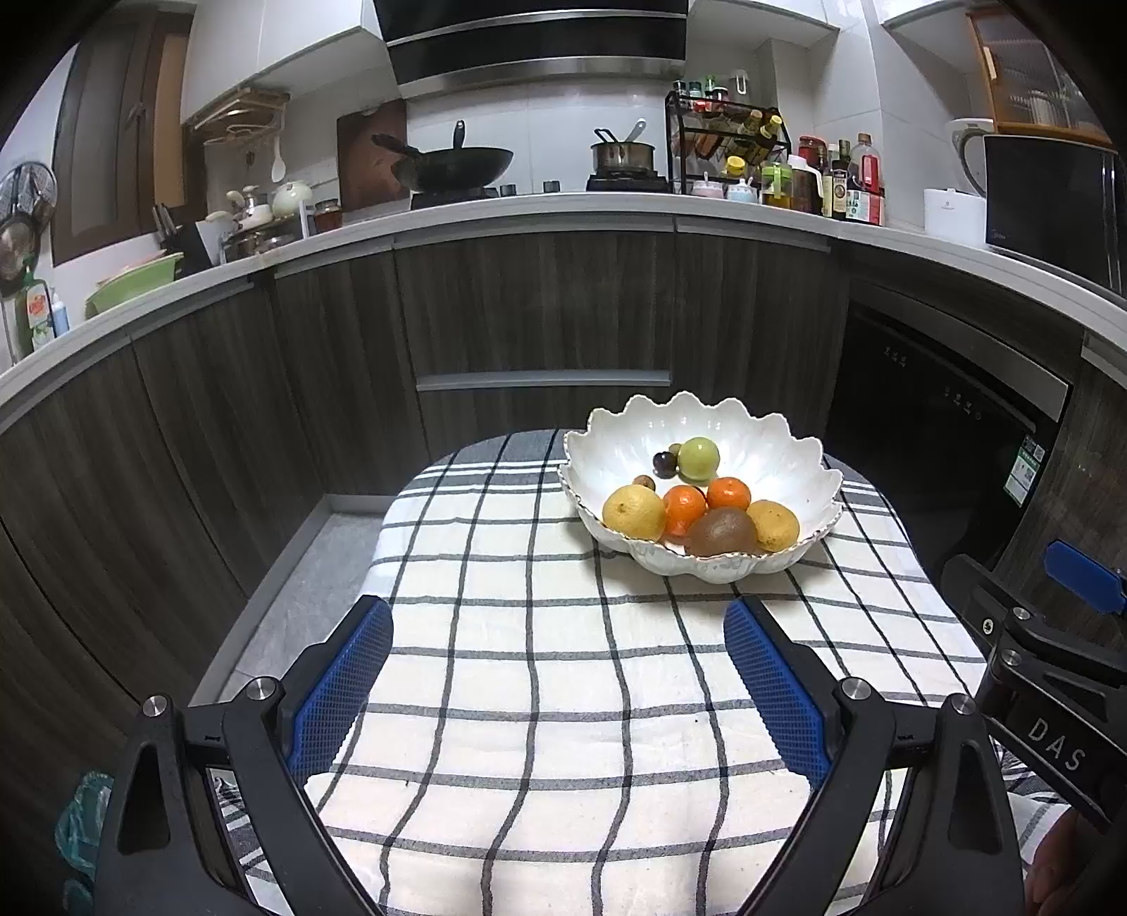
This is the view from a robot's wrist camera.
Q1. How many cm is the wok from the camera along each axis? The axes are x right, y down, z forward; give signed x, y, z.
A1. (-24.2, -76.2, 83.7)

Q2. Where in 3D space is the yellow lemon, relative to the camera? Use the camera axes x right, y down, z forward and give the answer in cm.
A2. (6.3, 2.7, 35.3)

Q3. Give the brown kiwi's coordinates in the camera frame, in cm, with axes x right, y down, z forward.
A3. (13.5, 4.4, 33.6)

